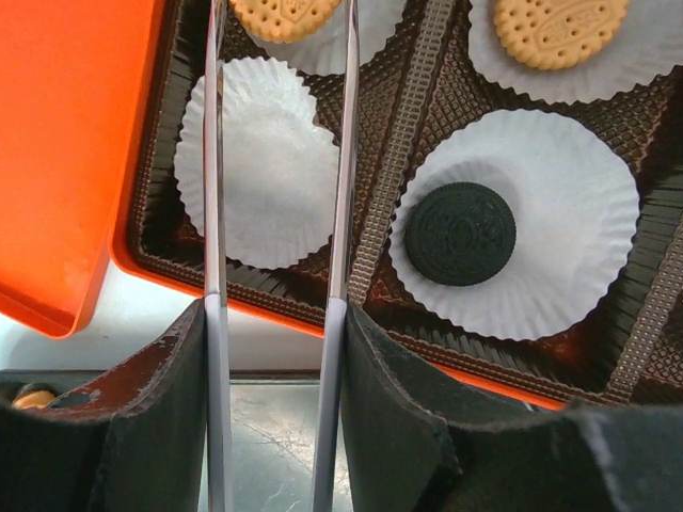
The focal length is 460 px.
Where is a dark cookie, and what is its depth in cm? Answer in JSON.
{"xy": [461, 224], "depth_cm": 19.9}
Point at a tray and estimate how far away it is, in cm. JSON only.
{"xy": [599, 363], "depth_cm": 17.8}
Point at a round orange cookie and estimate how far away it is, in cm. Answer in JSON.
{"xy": [555, 32], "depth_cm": 17.8}
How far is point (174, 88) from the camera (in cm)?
19.9
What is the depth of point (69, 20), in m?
0.245
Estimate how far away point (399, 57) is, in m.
0.193
